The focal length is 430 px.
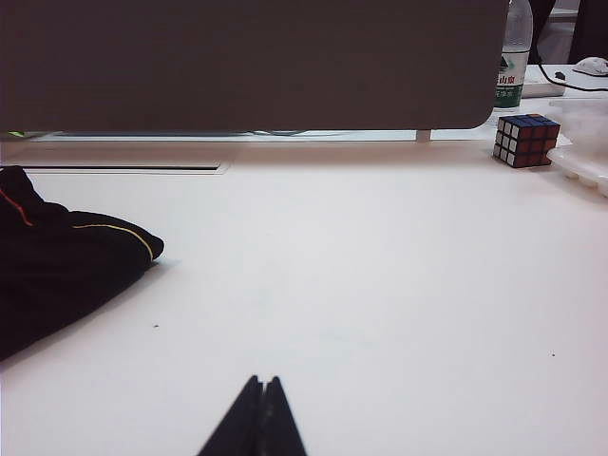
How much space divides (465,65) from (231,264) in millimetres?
464

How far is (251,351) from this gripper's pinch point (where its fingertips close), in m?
0.229

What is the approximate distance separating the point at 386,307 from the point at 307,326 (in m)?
0.067

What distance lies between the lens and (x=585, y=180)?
0.535m

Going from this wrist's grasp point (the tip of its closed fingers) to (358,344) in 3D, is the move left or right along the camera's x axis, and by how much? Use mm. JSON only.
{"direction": "right", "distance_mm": 45}

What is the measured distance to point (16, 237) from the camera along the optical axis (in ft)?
1.226

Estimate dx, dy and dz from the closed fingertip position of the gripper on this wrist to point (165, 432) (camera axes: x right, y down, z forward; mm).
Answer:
(-77, 86, 164)

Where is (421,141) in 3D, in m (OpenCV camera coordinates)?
(0.185, -0.142, 0.716)

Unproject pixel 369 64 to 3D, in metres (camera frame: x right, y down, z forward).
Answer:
(0.089, -0.243, 0.648)

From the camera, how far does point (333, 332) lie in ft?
1.078

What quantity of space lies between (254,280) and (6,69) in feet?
2.110

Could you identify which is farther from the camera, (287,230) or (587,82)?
(587,82)

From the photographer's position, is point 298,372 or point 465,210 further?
point 465,210

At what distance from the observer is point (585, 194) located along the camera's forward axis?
0.521 m

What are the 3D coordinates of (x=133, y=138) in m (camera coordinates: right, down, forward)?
(-0.321, -0.161, 0.792)

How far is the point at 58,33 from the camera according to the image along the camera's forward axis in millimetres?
674

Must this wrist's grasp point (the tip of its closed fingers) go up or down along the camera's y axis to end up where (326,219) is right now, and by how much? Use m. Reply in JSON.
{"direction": "up", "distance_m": 0.045}

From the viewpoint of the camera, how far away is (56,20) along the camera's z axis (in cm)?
66.2

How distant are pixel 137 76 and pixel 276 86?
22.8 cm

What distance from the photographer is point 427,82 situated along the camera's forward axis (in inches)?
25.80

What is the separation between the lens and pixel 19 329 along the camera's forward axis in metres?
0.315

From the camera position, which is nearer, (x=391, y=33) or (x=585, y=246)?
(x=585, y=246)

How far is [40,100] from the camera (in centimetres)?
74.6

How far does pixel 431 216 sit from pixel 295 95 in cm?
32.2

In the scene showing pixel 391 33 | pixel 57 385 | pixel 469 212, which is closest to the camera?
pixel 57 385

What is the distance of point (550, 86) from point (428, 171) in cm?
53.6

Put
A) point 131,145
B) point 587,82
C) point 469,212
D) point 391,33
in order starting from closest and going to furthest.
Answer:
point 469,212
point 391,33
point 131,145
point 587,82
